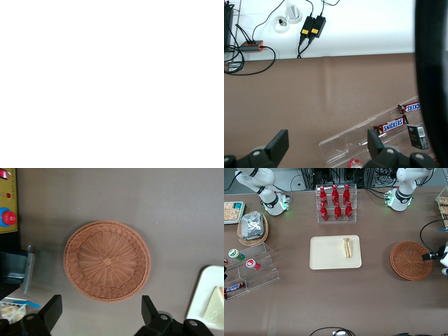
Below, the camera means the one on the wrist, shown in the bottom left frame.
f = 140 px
1. From this vantage point, how far off is the tray @ 206,294, in centimeters?
51.1 centimeters
2. Which sits in front relative to the camera, point 46,258 or point 132,215?
point 132,215
3. Depth reading at point 184,292, in centimeters?
52.1 centimeters
4. If I'm looking through this camera, how far away is the basket @ 107,261, in centimeters?
49.0 centimeters
